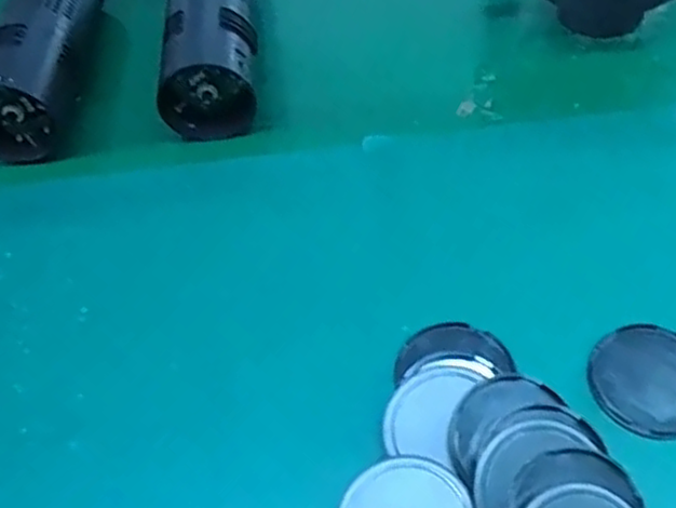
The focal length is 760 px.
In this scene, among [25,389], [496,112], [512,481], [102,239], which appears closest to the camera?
[512,481]

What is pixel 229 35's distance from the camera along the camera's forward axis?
44.2 centimetres

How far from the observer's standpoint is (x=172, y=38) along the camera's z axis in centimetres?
43.1

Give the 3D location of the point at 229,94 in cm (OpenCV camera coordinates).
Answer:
(-6.3, -9.3, 44.0)

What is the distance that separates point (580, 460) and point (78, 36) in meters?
0.376

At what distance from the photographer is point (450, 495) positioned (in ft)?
0.939

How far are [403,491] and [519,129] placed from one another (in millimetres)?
228

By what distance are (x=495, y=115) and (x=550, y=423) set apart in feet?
0.682

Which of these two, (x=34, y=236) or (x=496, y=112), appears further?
(x=496, y=112)

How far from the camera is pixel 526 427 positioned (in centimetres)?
28.9

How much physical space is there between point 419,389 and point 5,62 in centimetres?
29.5

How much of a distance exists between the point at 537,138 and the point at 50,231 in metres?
0.269

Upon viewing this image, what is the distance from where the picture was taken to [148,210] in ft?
1.294

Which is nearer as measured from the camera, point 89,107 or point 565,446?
point 565,446

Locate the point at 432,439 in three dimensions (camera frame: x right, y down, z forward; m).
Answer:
(0.037, 0.071, 0.296)

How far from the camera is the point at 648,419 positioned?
0.305 meters

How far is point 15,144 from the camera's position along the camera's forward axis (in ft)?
1.466

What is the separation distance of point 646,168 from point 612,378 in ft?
0.446

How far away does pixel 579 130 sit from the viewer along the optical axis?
0.423m

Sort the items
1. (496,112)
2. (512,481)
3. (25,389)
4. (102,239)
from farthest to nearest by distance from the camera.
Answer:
(496,112)
(102,239)
(25,389)
(512,481)

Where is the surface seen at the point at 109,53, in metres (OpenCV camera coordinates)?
(-0.158, -0.138, 0.521)

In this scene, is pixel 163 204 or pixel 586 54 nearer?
pixel 163 204

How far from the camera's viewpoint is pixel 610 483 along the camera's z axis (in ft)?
0.914
